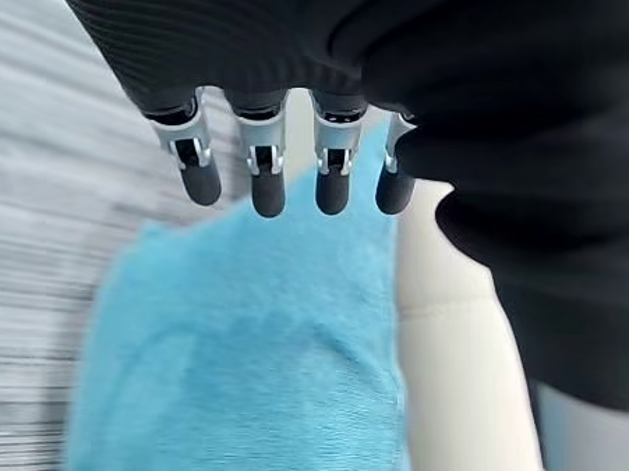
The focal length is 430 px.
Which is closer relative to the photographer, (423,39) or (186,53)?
(423,39)

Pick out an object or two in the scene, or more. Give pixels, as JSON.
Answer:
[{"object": "cushion", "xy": [246, 397]}]

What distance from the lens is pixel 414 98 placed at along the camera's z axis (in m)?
0.067

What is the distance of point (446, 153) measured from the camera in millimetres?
66

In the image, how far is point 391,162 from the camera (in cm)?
16.4

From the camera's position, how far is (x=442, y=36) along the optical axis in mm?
57

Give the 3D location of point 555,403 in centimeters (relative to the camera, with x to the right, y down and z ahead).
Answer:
(3.8, 2.6, 6.6)

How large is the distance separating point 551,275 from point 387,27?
0.041m

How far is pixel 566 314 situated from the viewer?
60 mm

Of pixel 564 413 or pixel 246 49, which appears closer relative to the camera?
pixel 564 413

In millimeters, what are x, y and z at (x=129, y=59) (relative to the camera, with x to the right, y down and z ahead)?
(-38, -36, 95)

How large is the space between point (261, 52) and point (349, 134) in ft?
0.241

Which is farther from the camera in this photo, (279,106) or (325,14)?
(279,106)

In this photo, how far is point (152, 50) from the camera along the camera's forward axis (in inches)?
3.61

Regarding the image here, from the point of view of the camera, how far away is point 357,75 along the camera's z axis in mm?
81

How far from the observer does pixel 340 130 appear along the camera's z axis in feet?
0.514
